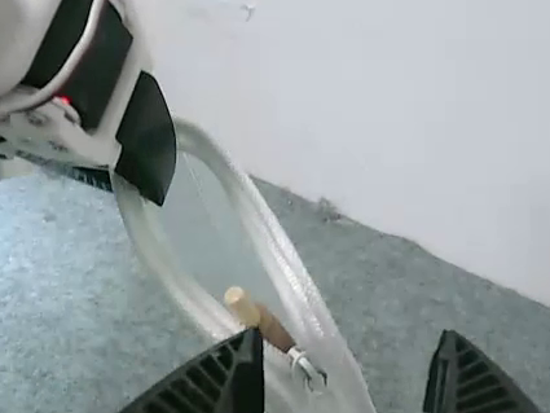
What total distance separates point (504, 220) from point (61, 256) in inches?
14.90

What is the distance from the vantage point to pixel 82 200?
613 mm

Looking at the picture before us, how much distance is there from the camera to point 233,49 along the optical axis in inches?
26.48

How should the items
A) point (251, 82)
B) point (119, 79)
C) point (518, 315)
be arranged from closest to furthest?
point (119, 79)
point (518, 315)
point (251, 82)

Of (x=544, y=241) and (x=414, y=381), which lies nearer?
(x=414, y=381)

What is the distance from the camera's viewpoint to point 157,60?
2.552 feet

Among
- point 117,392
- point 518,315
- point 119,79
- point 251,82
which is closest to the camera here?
point 119,79

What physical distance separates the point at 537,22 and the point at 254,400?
1.349ft

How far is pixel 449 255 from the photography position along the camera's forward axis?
533 mm

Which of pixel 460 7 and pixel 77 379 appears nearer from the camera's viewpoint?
pixel 77 379

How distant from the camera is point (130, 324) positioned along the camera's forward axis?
0.430m

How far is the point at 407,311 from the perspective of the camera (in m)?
0.455

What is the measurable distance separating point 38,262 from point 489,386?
46.5 cm

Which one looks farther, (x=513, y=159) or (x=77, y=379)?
(x=513, y=159)

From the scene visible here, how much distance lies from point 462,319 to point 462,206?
0.365ft

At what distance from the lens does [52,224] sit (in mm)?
560

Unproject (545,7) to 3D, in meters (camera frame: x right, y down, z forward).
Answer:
(0.199, -0.147, 0.425)

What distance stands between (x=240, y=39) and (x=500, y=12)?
0.989ft

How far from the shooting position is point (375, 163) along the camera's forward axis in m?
0.568

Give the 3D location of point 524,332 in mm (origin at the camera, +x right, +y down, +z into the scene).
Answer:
(192, 96, 435)

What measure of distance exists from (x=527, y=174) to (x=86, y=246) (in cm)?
38.1

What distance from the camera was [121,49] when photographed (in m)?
0.195

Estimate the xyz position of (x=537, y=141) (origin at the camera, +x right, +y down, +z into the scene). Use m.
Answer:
(0.207, -0.051, 0.451)
